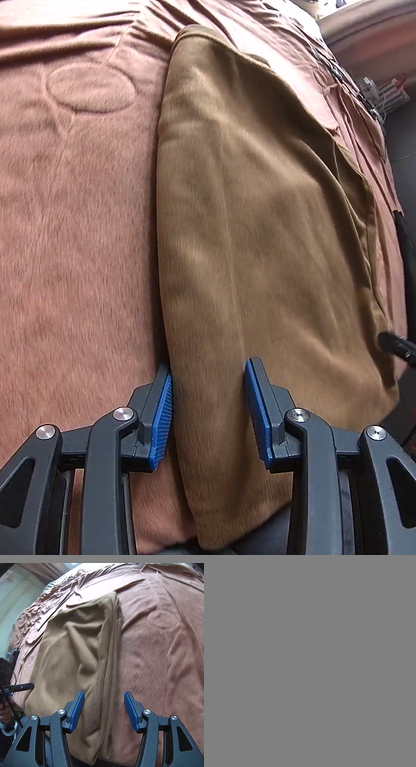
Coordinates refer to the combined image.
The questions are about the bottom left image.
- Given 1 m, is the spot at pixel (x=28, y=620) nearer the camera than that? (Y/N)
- Y.
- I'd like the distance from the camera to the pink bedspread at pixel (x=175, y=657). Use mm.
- That's 107 mm.
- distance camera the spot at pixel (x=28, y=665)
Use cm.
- I'd say 32.6 cm.
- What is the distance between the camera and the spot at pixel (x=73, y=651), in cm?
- Somewhere near 17.9 cm.
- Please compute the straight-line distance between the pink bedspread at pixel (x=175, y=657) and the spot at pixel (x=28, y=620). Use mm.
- 944 mm
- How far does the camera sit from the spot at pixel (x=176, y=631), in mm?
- About 116 mm from the camera.
